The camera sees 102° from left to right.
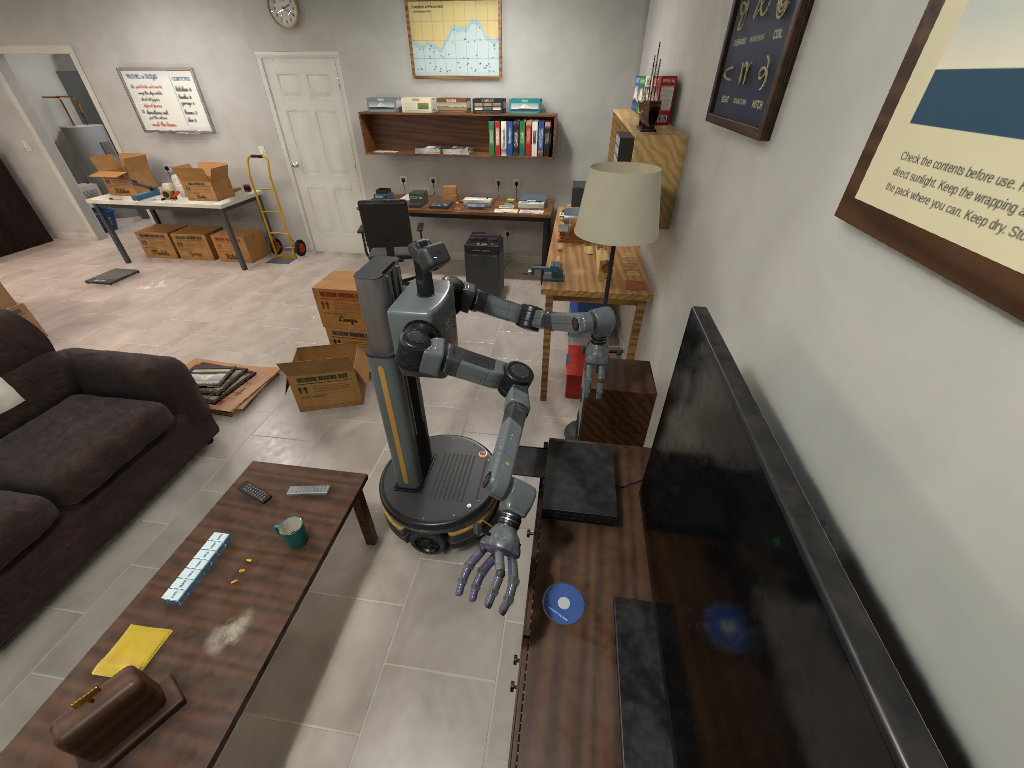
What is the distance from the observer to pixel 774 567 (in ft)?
1.685

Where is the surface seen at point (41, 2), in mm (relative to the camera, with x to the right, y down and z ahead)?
(-4785, -3880, 4234)

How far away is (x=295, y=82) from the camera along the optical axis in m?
4.356

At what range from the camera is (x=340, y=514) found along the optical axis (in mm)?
1662

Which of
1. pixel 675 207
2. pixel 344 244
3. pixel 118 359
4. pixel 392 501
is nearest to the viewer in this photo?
pixel 392 501

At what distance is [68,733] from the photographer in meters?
0.960

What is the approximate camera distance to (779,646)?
48.9 cm

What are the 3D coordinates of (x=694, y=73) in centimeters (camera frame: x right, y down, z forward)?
(84.6, -143.9, 192.9)

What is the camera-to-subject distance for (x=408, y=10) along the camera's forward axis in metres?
3.858

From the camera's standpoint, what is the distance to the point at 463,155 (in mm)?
4302

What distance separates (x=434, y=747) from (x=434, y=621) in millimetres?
416

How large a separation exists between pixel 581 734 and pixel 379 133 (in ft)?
17.189

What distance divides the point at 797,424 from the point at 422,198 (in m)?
4.296

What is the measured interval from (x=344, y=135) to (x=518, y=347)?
3253 mm

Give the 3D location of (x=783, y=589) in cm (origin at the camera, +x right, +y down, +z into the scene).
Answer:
(32.0, 24.2, 49.1)

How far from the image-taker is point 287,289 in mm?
4490

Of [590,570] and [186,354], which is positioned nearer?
[590,570]

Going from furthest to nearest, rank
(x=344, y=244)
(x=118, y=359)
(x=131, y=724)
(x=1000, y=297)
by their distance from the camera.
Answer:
(x=344, y=244) → (x=118, y=359) → (x=131, y=724) → (x=1000, y=297)

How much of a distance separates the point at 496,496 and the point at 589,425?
79.7 cm

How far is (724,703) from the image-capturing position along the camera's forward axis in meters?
0.616

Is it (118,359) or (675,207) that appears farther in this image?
(118,359)

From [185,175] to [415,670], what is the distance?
5350mm

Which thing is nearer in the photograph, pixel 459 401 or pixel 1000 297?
pixel 1000 297
